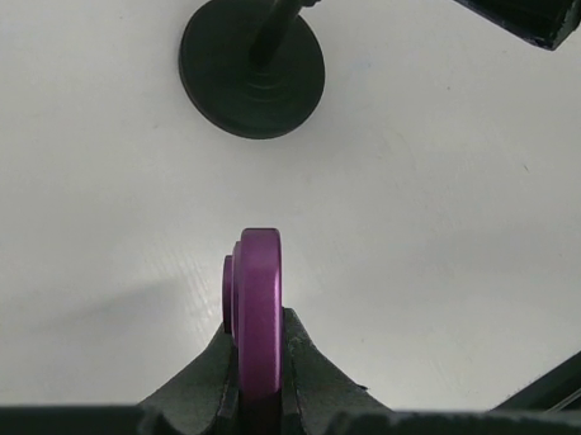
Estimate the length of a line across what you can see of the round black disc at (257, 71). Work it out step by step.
Actual size ≈ 10.9 cm
Edge pixels: (189, 24), (313, 109)
Size in the image = sqrt((313 - 189)^2 + (109 - 24)^2) = 150 px
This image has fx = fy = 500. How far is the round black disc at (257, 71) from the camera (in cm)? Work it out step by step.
Distance = focal length * actual size / size in the image = 500 * 10.9 / 150 = 36.3 cm
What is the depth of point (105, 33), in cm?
34.9
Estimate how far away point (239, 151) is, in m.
0.367
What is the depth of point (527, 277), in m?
0.431
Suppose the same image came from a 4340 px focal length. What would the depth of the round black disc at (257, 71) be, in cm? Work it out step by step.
Distance = focal length * actual size / size in the image = 4340 * 10.9 / 150 = 315.4 cm
